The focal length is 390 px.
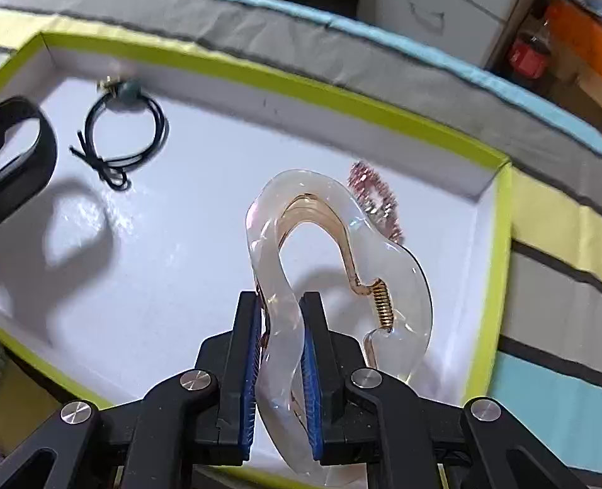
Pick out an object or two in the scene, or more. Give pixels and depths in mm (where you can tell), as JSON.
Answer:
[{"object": "pink clip", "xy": [376, 199], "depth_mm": 173}, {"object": "black hair tie", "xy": [124, 133]}]

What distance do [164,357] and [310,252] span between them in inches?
2.94

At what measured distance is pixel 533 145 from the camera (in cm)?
20.5

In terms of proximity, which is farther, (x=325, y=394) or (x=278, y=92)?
(x=278, y=92)

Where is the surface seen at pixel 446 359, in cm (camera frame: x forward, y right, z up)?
(15.1, 6.1, -4.9)

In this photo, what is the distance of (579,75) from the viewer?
719mm

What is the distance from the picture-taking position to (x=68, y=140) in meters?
0.177

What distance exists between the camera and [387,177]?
0.184 meters

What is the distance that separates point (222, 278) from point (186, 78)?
104 mm

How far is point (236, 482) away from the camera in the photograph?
0.128 metres

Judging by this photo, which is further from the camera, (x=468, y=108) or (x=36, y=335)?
(x=468, y=108)

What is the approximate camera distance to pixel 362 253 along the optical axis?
118mm

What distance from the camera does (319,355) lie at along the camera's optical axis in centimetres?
8.8

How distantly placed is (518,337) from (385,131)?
11.6cm

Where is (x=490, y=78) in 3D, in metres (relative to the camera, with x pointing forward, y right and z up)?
(0.225, 0.132, 0.110)

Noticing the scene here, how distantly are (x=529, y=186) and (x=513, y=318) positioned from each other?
0.079 metres

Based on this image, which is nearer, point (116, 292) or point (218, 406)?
point (218, 406)

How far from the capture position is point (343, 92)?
16.3cm
